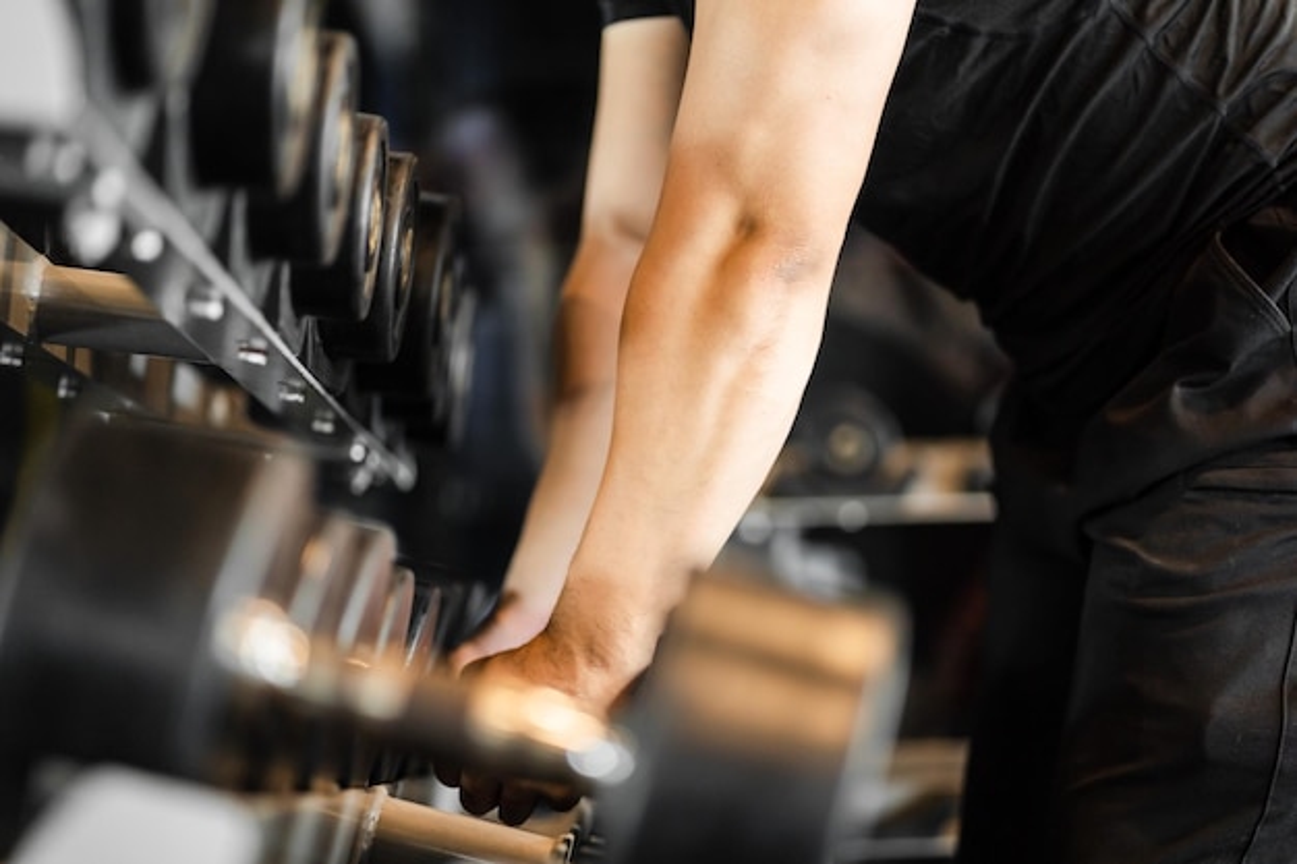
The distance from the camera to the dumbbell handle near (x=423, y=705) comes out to 755 mm.
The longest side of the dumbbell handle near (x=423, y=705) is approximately 130 mm.
